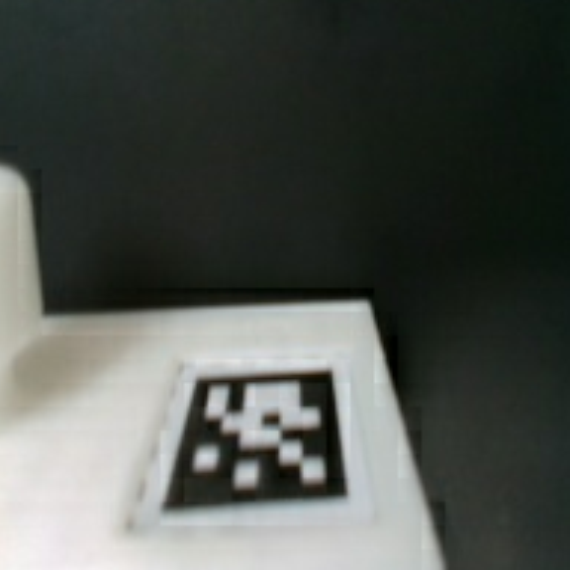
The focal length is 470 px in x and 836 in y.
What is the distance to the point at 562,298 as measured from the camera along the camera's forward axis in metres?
0.09

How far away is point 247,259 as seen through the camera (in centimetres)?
8.8

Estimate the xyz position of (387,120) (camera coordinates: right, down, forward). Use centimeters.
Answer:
(1.8, -1.7, 8.3)

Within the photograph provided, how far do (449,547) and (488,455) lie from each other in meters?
0.01

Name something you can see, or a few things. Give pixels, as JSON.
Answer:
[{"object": "tag", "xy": [262, 440]}]

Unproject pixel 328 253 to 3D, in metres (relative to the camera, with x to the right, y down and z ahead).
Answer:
(0.008, -0.003, 0.088)

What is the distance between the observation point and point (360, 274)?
0.09 meters

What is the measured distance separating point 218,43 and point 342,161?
0.03m

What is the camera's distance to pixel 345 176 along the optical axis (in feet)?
0.28

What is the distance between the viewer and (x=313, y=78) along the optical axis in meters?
0.08

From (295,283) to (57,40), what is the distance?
48mm

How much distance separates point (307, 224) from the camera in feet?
0.28

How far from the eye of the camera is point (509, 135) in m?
0.08

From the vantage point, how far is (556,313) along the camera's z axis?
8.8 centimetres

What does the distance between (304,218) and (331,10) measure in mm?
21
